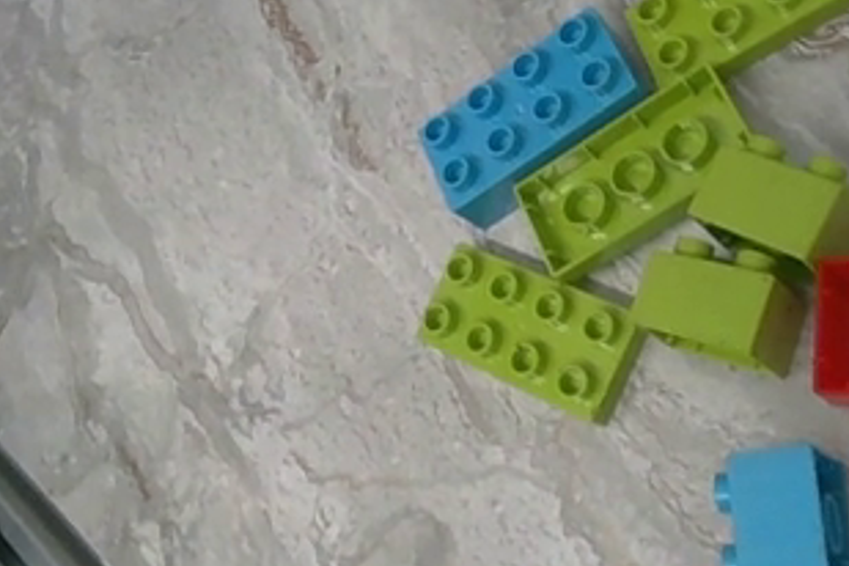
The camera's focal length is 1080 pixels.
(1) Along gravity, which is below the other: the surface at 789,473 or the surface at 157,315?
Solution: the surface at 157,315
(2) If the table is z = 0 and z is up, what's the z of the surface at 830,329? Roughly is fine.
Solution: 2 cm
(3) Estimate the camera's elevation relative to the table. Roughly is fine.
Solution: 27 cm
